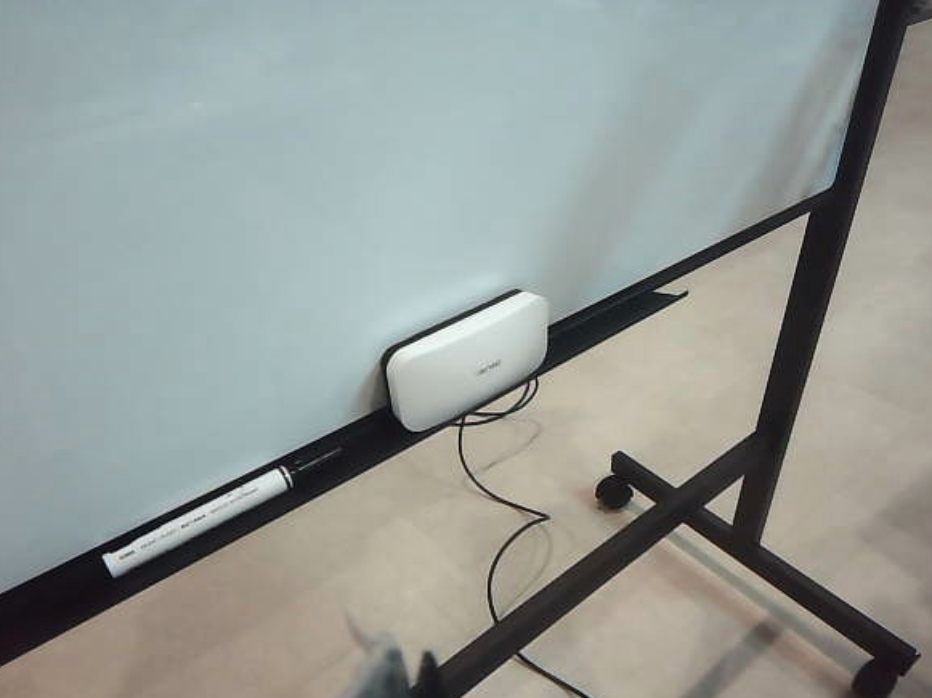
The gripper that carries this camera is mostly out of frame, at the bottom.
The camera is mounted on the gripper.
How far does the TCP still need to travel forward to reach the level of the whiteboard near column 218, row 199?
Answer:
around 29.0 cm
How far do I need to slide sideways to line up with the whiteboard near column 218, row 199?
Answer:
11.9 cm left
